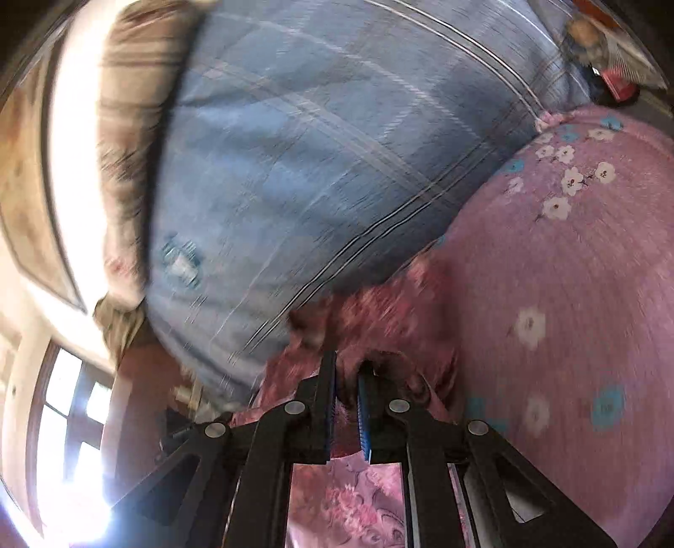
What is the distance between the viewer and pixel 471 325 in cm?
16.6

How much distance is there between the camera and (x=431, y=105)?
0.183 m

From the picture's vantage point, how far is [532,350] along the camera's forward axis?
4.56 inches

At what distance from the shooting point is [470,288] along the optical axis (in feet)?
0.591

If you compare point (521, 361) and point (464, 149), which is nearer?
point (521, 361)

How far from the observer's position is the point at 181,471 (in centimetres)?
4.6

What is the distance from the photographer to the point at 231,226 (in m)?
0.347

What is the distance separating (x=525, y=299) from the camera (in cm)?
13.2

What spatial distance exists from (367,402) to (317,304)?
0.967 ft

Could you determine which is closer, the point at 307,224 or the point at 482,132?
the point at 482,132

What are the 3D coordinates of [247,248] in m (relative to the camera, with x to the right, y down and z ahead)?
(-0.138, -0.058, 0.361)

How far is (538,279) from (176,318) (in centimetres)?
72.1

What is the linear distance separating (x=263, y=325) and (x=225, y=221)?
0.202 m

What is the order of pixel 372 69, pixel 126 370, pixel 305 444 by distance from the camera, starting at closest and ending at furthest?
pixel 305 444, pixel 372 69, pixel 126 370

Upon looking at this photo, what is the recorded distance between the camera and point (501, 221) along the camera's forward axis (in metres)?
0.170

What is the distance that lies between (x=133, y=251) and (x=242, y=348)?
0.326 m

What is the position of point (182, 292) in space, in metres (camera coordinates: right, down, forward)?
(-0.349, 0.010, 0.494)

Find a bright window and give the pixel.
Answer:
[72, 422]
